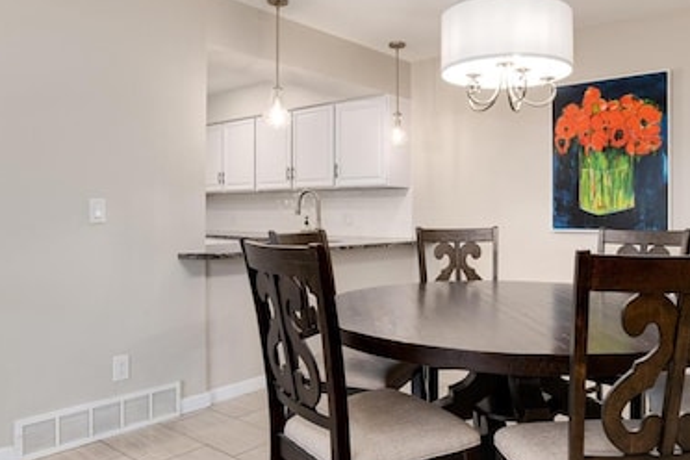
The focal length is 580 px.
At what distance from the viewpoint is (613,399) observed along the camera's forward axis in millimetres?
1205

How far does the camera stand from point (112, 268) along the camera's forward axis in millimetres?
2924

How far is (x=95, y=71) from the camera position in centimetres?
284

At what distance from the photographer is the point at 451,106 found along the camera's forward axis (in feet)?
15.0

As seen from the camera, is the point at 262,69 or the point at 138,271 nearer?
the point at 138,271

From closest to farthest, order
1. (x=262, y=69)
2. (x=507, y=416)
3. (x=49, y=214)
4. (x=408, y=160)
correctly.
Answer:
1. (x=507, y=416)
2. (x=49, y=214)
3. (x=262, y=69)
4. (x=408, y=160)

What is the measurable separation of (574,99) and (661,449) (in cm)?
312

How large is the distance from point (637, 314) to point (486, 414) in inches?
47.1

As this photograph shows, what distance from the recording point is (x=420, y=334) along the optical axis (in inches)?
64.0

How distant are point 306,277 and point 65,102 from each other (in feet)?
6.17

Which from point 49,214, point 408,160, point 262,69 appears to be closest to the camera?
point 49,214

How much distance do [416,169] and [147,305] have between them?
2.52 m

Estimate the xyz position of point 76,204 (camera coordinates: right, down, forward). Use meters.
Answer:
(-1.25, -0.12, 2.80)

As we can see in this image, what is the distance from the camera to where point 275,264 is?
157cm

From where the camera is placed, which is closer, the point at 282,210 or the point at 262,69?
the point at 262,69

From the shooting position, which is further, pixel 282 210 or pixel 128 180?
pixel 282 210

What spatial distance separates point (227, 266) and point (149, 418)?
903mm

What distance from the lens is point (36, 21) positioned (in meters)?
2.66

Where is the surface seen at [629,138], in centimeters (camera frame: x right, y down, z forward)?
(185, -59, 365)

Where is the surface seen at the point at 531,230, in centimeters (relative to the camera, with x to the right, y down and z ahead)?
(135, 1, 413)

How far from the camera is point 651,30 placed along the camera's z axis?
3598mm

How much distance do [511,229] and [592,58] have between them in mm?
1303

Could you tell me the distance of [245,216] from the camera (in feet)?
19.8
